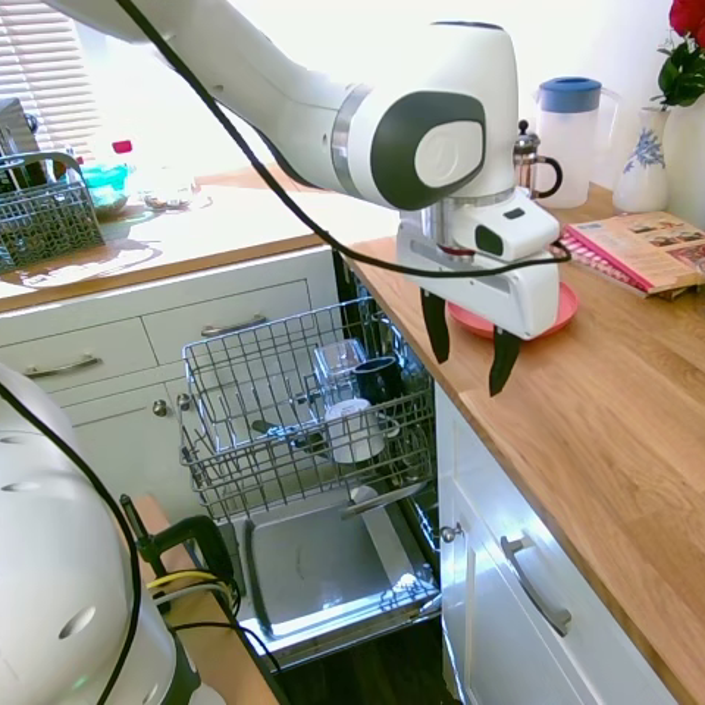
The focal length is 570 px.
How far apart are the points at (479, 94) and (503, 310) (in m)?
0.188
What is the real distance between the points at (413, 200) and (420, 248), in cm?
17.6
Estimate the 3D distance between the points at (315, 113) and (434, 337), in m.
0.290
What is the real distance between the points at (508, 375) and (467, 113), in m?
0.282
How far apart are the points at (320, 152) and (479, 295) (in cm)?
20.2
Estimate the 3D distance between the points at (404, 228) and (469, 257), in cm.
10.1
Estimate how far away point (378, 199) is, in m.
0.434
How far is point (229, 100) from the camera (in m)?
0.422
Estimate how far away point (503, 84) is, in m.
0.451
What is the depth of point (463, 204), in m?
0.496
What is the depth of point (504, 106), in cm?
46.0
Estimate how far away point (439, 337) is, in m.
0.650
